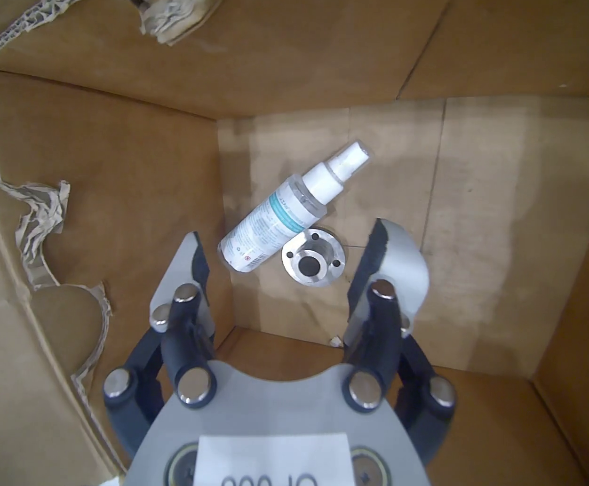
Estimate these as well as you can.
1. Verify: the surface at [143, 247] has smaller depth from the camera than the spray bottle @ [283, 213]. Write 1 for yes and 0 for no.
1
2. Verify: the surface at [242, 291] has smaller depth from the camera than the surface at [143, 57]. Write 1 for yes and 0 for no.
0
3. Verify: the surface at [132, 316] has smaller depth from the camera than the metal flange @ [313, 262]. Write 1 for yes and 0 for no.
1
4. Verify: the surface at [485, 84] has smaller depth from the camera than the surface at [220, 160]. Write 1 for yes and 0 for no.
1
5. camera to the surface at [502, 339] distance pls
Around 17.6 cm.
